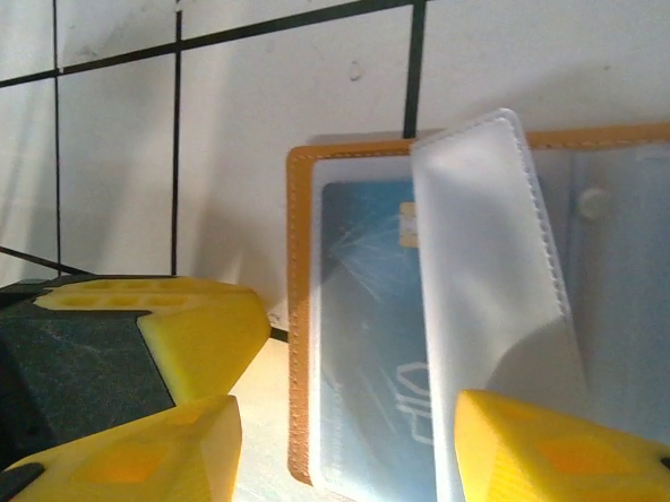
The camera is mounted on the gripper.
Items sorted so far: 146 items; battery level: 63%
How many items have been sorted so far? So far, 146 items have been sorted.
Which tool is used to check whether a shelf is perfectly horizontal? A spirit level
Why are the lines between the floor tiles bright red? The lines between the tiles are not red; they are dark, nearly black.
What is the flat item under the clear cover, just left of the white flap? A blue card with a chip
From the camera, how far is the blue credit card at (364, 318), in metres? 0.116
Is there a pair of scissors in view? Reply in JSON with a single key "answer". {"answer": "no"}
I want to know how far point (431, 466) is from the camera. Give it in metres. 0.107
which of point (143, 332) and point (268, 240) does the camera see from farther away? point (268, 240)
